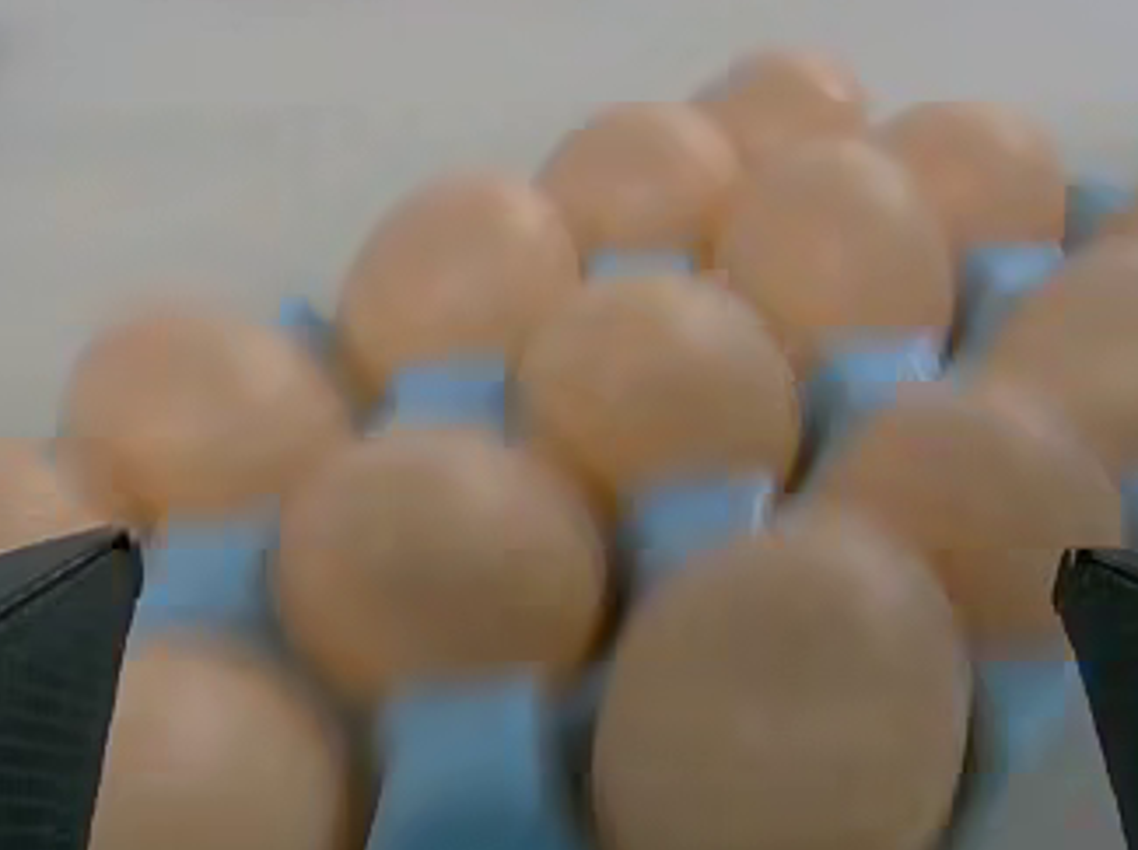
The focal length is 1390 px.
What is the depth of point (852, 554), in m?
0.144
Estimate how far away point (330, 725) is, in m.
0.153
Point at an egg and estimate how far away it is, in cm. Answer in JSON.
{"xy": [779, 746], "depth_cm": 13.6}
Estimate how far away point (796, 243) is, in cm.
22.0
